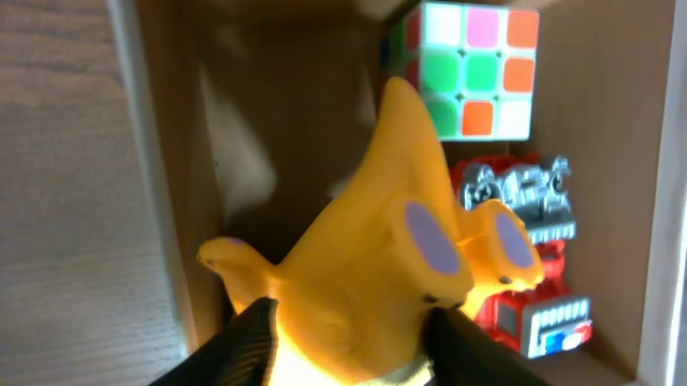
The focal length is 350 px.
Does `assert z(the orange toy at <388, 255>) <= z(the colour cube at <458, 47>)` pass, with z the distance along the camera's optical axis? yes
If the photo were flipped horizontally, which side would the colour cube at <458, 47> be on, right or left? left
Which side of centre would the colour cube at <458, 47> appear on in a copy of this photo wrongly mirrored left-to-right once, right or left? left
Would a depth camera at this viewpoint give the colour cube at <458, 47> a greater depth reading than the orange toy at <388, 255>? yes
